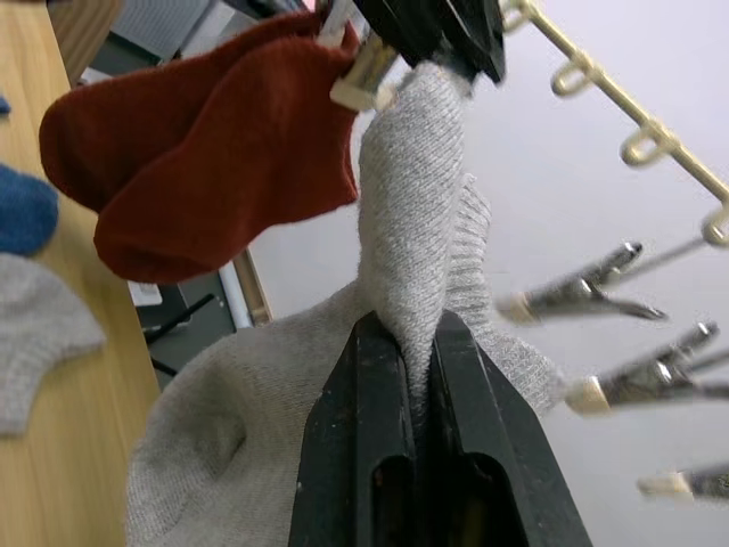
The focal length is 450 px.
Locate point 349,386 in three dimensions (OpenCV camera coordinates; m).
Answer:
(-0.002, 0.018, 0.069)

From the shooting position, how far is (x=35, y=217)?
301mm

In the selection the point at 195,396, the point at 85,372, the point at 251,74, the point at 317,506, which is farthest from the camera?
the point at 85,372

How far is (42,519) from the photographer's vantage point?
222 millimetres

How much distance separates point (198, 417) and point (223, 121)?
0.15 m

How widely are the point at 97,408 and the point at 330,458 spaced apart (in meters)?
0.27

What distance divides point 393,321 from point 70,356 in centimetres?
27.2

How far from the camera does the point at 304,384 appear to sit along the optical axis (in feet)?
0.35

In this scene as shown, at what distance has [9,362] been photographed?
0.24 metres

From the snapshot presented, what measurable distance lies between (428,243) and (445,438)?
31 mm

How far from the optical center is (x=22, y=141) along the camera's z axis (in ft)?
1.09

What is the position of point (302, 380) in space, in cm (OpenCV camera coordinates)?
(-1.5, 2.7, 10.9)

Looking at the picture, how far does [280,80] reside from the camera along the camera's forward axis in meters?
0.20

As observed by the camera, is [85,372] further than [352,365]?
Yes

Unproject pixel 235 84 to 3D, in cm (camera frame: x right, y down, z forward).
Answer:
(-6.0, -8.6, 20.5)

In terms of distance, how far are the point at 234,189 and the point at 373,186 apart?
0.19 m

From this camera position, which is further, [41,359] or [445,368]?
[41,359]

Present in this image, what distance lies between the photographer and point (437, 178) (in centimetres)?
7.5

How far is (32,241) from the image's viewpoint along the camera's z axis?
0.956 ft

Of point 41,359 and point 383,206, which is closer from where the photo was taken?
point 383,206

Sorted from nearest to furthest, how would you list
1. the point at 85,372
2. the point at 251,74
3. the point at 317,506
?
1. the point at 317,506
2. the point at 251,74
3. the point at 85,372

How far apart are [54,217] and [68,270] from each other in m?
0.04

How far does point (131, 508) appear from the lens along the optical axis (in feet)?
0.41
